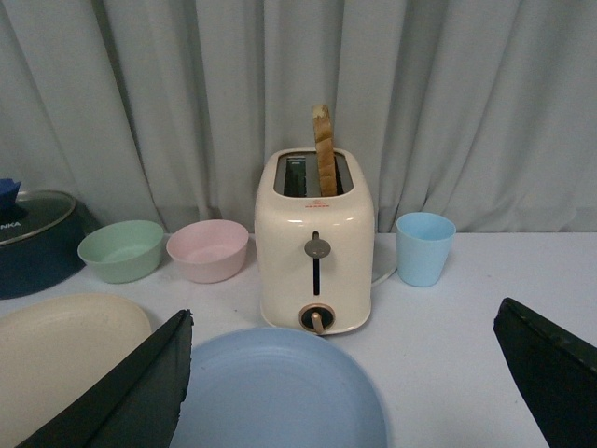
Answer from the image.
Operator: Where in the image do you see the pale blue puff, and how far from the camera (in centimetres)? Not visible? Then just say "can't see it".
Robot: can't see it
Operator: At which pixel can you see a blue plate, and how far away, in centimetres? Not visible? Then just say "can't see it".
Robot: <281, 393>, 36.5 cm
